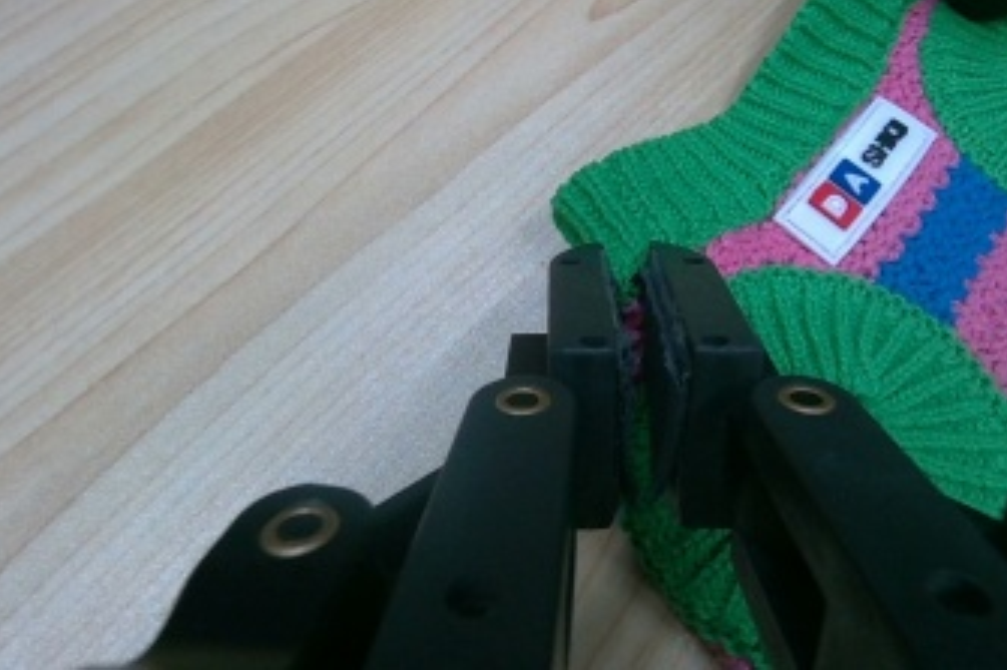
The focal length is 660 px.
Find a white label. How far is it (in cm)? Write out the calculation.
Location: (852, 181)
Endpoints: (826, 153), (887, 202)
Apparent size = √((887 - 826)² + (202 - 153)²) = 78 px
Actual size ≈ 1.4 cm
Depth = focal length · actual size / apparent size = 660 · 1.4 / 78 = 11.8 cm
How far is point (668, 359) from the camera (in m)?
0.084
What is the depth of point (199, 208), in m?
0.127
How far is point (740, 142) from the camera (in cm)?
11.7
